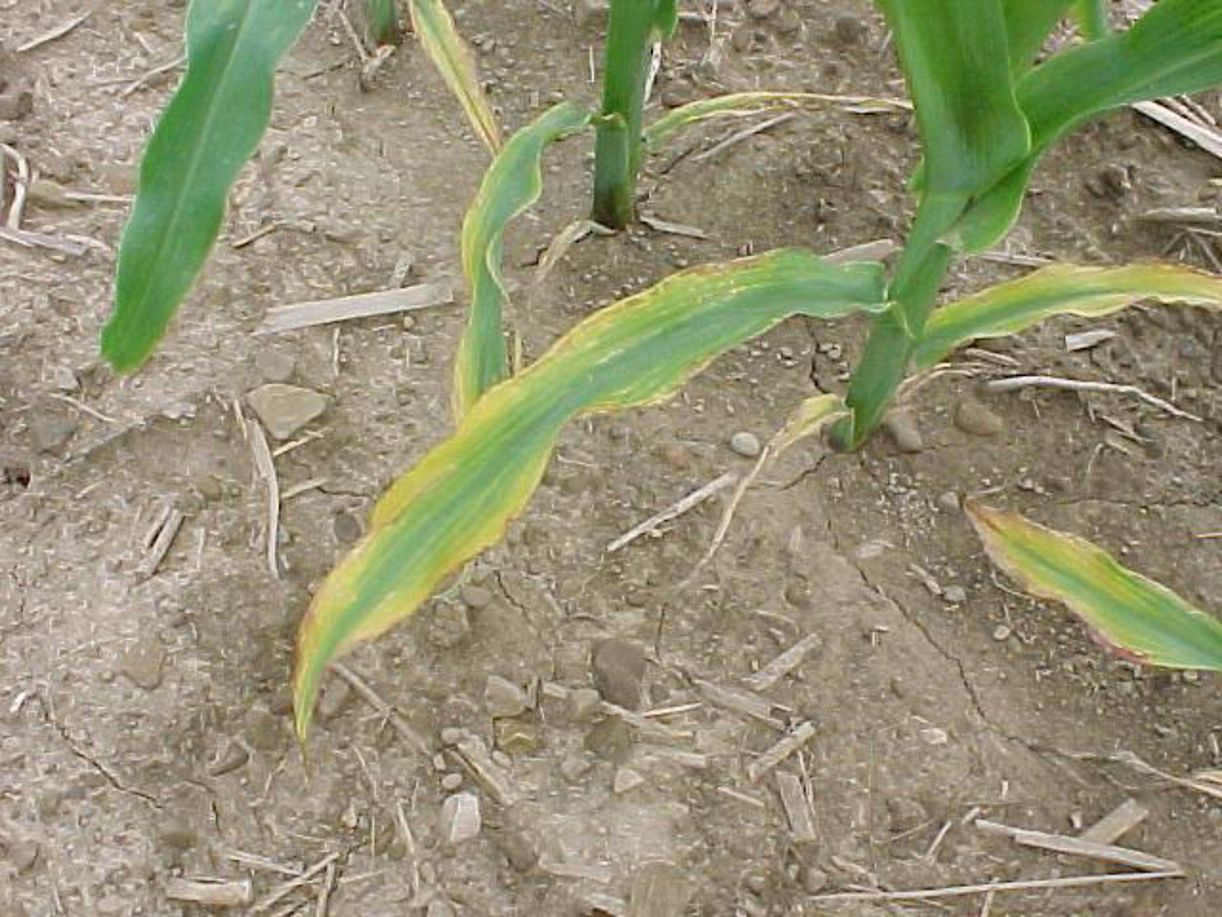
The small rock @ (285,407) length?
About 3.4 centimeters

Which is closest to the camera between the small rock @ (285,407) and the green corn leaf @ (535,421)?
The green corn leaf

how long is the thing, the twig on ground @ (990,889)
About 15.2 centimeters

How much length does the wood chip @ (1081,847) have?
About 8.7 centimeters

